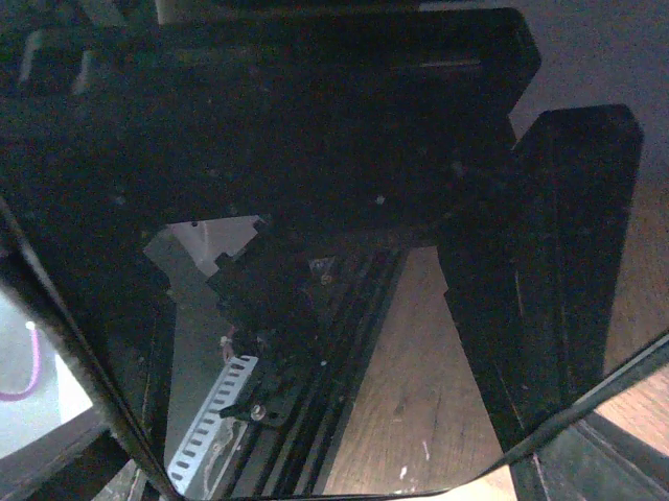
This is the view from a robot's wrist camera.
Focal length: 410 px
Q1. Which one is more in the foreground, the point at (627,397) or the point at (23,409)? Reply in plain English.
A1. The point at (627,397), I think.

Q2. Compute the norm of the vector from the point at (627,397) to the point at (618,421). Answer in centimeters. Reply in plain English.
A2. Around 1.8 cm.

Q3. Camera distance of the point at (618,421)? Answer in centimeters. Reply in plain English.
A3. That's 26.8 cm.

